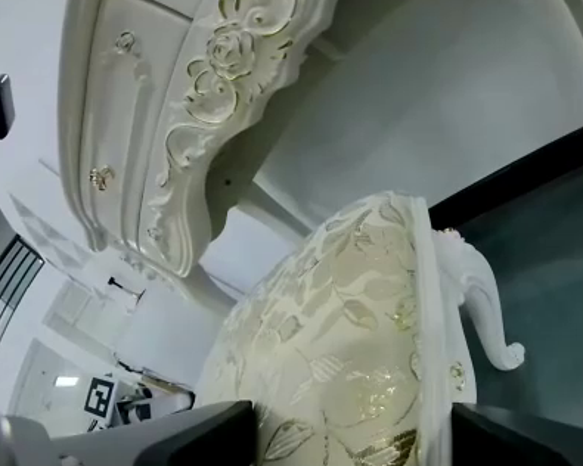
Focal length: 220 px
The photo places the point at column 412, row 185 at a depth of 55 cm.
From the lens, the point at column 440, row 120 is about 43 cm away.
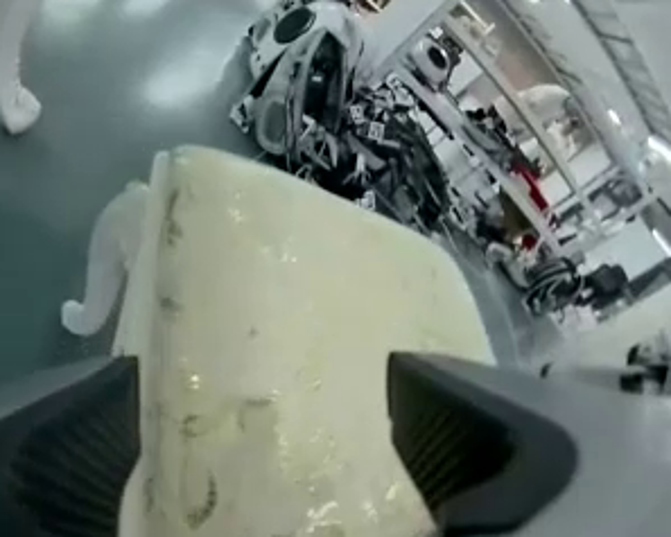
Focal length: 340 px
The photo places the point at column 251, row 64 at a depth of 111 cm.
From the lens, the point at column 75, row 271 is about 44 cm away.
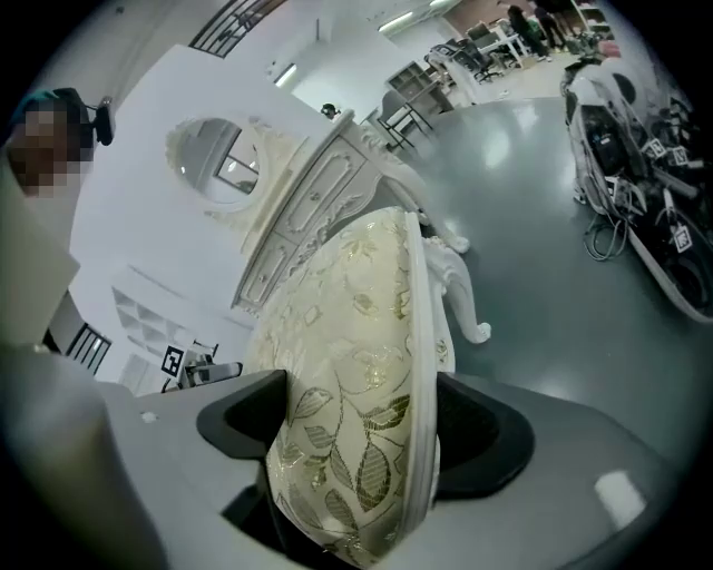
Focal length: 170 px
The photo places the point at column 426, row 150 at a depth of 153 cm.
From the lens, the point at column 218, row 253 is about 94 cm away.
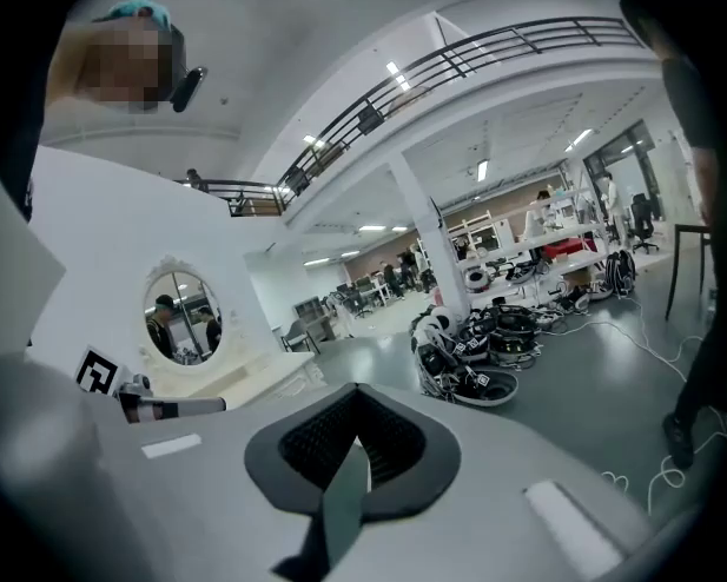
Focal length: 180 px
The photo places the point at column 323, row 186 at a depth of 258 cm.
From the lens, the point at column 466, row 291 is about 214 cm away.
